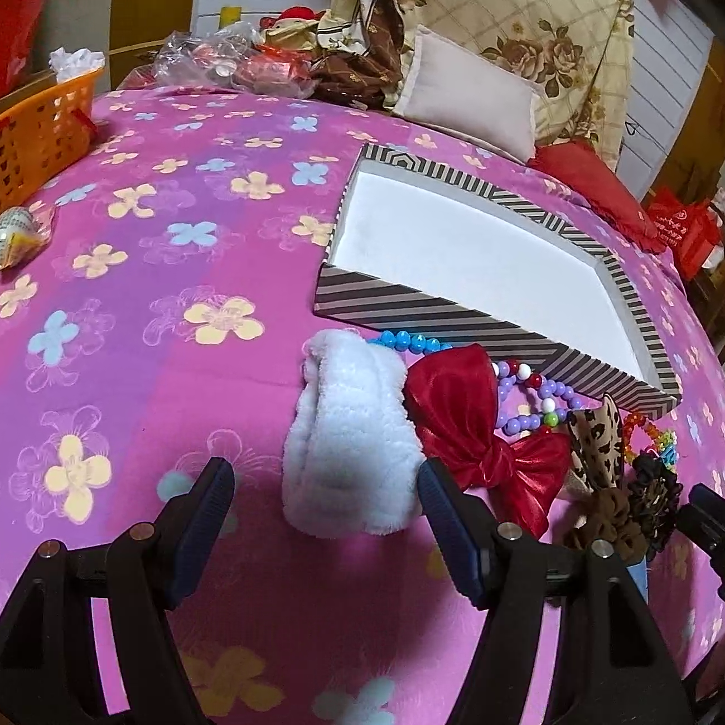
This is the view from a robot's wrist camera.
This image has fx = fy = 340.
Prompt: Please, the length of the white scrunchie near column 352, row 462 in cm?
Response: 7.5

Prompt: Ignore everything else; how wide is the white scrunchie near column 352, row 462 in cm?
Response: 4.8

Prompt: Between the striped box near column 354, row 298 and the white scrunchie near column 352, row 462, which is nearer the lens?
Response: white scrunchie

